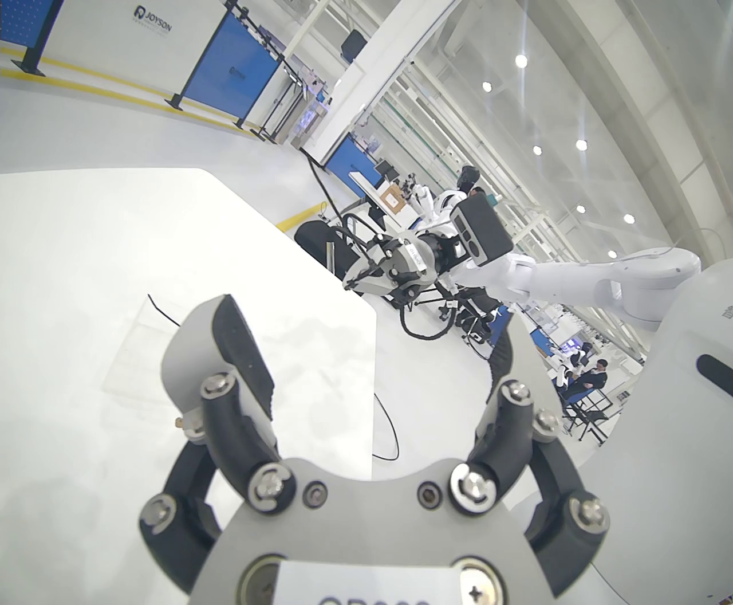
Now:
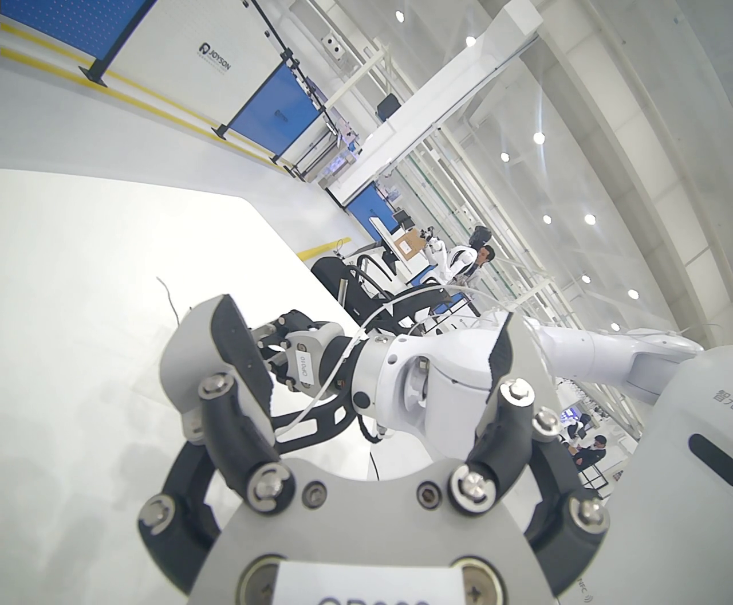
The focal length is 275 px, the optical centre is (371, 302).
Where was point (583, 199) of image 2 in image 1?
[573, 123]
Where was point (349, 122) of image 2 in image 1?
[313, 69]
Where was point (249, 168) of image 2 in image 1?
[213, 137]
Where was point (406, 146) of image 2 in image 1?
[379, 88]
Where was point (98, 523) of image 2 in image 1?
[87, 530]
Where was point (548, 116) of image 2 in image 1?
[529, 34]
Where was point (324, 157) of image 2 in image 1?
[293, 113]
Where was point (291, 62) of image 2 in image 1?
[238, 11]
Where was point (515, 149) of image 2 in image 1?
[497, 76]
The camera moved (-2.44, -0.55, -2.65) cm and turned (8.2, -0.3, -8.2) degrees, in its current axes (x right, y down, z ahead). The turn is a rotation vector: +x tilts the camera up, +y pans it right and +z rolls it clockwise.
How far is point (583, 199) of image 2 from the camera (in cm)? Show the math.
In image 1: (573, 123)
Lens distortion: too large to triangulate
Depth by eye ≈ 416.3 cm
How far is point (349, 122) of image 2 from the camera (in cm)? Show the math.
In image 1: (313, 69)
Lens distortion: too large to triangulate
Depth by eye ≈ 493.2 cm
